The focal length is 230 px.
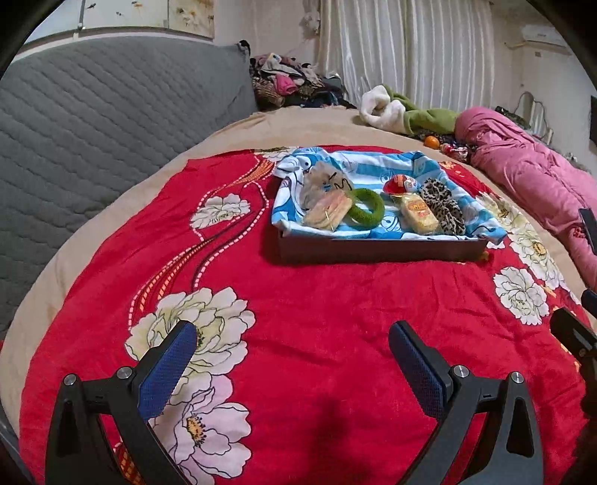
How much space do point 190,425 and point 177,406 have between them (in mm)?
21

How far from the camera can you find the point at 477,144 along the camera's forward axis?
573 millimetres

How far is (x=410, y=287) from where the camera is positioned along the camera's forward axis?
232 millimetres

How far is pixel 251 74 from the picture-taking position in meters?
1.34

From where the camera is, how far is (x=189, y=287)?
0.23 metres

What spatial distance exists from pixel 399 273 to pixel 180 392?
255mm

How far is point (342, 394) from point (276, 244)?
0.20m

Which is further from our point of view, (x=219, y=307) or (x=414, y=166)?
(x=414, y=166)

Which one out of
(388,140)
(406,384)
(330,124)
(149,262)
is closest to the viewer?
(406,384)

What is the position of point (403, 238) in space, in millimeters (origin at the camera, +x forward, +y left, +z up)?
(257, -130, 21)

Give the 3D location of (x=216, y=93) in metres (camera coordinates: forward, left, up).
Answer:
(0.940, 0.410, 0.851)

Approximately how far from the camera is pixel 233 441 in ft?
0.39

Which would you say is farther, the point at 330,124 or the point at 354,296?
the point at 330,124

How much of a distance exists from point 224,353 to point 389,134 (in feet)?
3.32

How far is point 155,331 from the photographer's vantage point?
18.7 cm

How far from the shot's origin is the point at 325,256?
0.881 feet

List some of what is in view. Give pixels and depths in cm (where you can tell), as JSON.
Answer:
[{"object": "leopard scrunchie", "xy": [444, 209], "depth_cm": 28.9}, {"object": "biscuit-stick pack", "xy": [328, 213], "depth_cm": 27.4}, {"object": "dark tray", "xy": [381, 251], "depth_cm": 26.2}, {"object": "red flowered blanket", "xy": [317, 306], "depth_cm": 22.2}, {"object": "green hair ring", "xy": [368, 210]}, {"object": "grey quilted headboard", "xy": [93, 131]}]

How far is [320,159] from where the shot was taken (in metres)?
0.41
